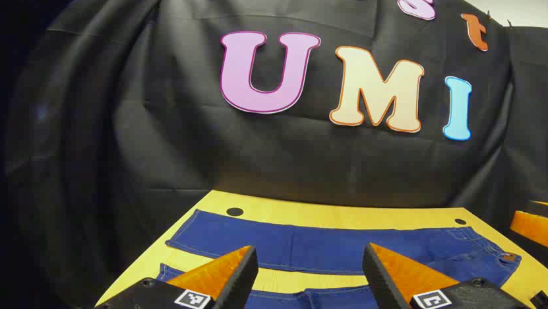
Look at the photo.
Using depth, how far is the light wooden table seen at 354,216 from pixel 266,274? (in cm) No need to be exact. about 41 cm
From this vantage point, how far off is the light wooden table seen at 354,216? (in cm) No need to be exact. about 65 cm
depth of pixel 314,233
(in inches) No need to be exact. about 21 in
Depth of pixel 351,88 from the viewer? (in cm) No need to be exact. about 61 cm
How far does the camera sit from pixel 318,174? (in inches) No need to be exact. about 28 in
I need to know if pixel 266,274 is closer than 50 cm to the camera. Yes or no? yes
